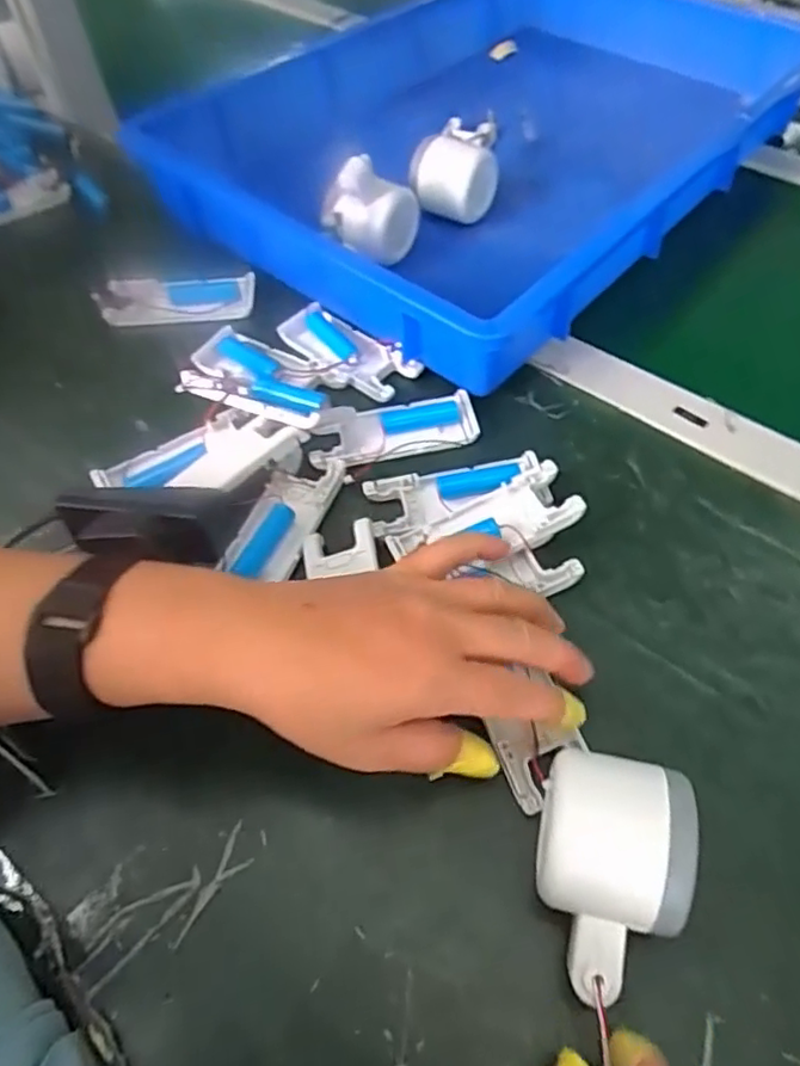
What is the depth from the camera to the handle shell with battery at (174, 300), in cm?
51.9
